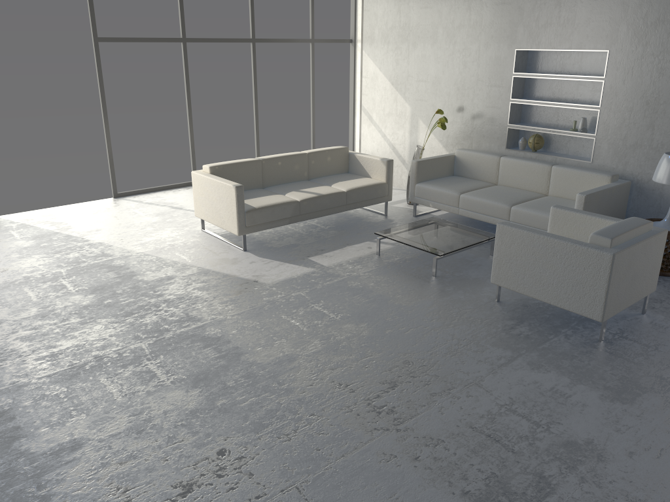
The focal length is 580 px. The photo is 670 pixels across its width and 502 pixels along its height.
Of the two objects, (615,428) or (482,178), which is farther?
(482,178)

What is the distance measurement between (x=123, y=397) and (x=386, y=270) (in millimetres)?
2322

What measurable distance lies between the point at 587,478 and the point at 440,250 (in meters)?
2.34

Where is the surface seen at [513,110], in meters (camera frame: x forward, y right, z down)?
(5.93, 1.83, -1.44)

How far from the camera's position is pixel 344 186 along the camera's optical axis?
577 centimetres

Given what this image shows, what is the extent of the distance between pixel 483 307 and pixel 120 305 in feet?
8.25

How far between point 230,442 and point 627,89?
4.41 m

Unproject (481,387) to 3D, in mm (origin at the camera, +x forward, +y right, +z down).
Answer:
(3085, 778, 729)

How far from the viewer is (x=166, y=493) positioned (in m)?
2.35

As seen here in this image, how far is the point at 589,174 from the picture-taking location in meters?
5.15

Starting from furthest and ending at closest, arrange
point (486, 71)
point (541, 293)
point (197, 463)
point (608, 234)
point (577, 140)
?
point (486, 71), point (577, 140), point (541, 293), point (608, 234), point (197, 463)

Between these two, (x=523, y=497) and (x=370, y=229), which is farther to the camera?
(x=370, y=229)

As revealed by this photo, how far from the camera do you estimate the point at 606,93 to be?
5.12 meters

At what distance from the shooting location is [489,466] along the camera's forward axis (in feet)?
8.25

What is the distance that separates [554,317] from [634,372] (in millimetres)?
712

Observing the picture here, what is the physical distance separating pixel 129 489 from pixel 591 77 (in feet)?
16.1

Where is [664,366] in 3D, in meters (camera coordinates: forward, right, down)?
(3.30, 1.87, 0.66)

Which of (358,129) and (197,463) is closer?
(197,463)

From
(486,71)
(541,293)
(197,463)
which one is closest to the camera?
(197,463)

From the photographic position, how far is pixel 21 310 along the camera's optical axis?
12.9 ft

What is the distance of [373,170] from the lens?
6124 mm

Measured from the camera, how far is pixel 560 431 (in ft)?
8.99

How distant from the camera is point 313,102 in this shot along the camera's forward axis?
8266mm
